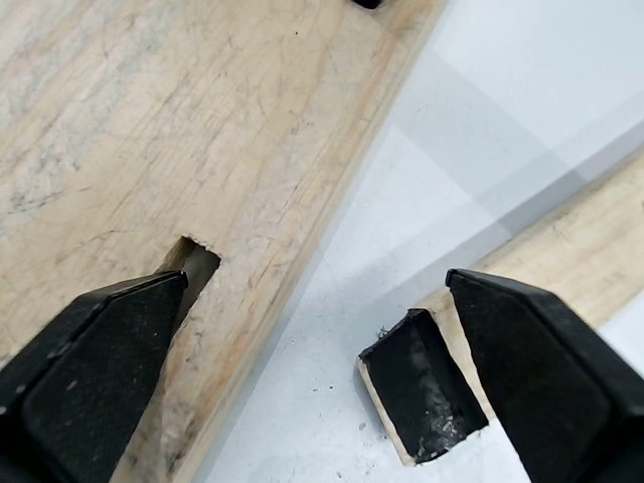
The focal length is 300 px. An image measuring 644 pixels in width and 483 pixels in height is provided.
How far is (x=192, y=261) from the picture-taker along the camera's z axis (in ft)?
0.322

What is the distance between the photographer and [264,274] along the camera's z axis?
0.307 ft

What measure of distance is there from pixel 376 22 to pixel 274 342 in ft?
0.404

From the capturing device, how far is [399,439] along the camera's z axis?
89mm

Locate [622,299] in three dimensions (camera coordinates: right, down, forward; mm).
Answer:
(99, 13, 99)

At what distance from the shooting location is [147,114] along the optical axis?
0.334 feet

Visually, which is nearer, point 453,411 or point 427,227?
point 453,411

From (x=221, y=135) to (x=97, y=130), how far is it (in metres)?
0.041

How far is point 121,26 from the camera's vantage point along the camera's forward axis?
11.1 cm

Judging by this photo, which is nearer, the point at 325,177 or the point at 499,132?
the point at 325,177

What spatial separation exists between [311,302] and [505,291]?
63mm

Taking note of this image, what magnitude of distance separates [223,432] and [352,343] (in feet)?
0.169

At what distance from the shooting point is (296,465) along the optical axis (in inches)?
3.93

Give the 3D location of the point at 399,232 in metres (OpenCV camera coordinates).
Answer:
(0.032, -0.011, 0.121)

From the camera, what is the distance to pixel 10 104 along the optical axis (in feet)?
0.332

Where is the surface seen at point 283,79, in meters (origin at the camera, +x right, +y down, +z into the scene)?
(-0.013, -0.064, 0.109)

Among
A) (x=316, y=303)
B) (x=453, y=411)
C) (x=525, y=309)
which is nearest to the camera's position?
(x=525, y=309)

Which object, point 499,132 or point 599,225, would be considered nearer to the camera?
point 599,225

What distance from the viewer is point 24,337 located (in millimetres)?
92

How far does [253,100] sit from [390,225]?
6.8 centimetres

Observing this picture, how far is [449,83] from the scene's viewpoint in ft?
0.443

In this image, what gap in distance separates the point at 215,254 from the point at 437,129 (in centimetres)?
10.5

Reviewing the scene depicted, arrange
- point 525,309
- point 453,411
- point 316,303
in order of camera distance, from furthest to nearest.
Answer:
point 316,303 → point 453,411 → point 525,309
